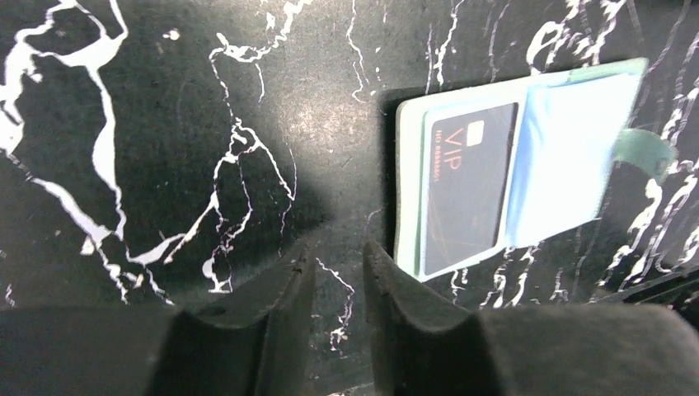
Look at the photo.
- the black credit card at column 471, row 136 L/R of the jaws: right
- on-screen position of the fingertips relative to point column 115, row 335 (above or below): above
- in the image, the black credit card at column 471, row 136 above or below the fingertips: above
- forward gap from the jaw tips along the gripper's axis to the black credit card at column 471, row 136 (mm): 47
